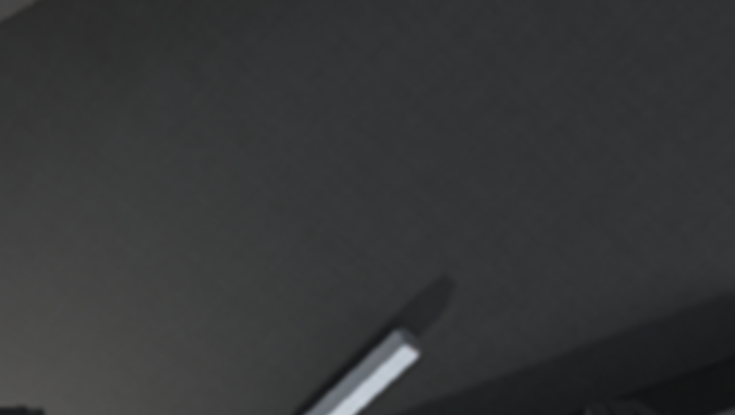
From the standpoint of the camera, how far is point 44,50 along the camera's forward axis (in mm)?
120

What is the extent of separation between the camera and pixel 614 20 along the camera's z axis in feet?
0.42

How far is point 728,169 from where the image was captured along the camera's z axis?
0.14 meters

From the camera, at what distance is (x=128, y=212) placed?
13.3cm
